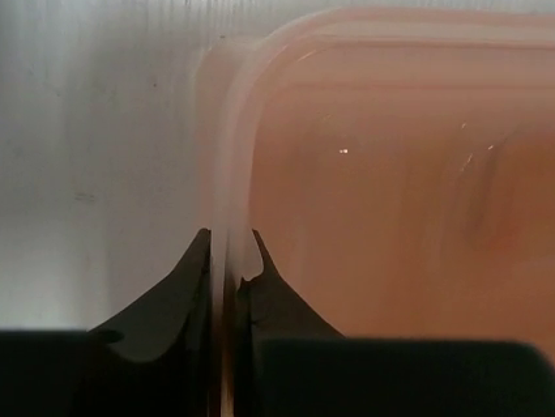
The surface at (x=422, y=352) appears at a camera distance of 3.4 centimetres.
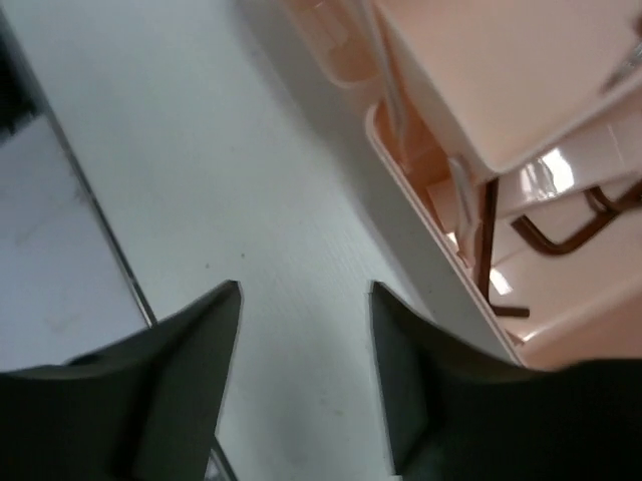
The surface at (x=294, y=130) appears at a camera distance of 35.2 centimetres.
